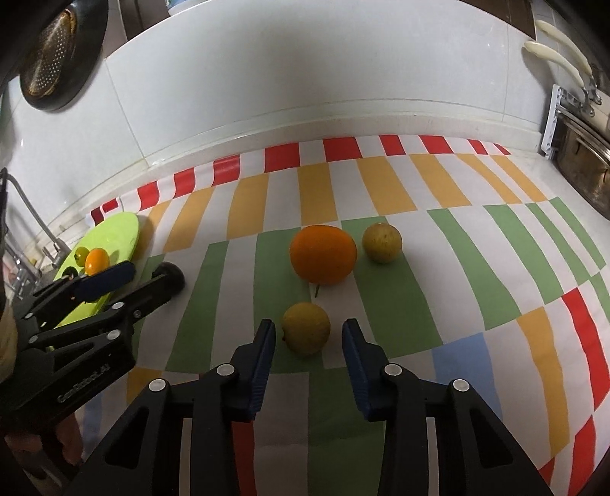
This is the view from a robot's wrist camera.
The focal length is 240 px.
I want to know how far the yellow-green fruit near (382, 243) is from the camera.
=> 14.5 centimetres
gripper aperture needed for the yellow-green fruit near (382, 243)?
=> 2.7 centimetres
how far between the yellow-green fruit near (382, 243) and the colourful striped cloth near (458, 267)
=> 6.2 centimetres
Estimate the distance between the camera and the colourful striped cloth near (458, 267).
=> 14.4 centimetres
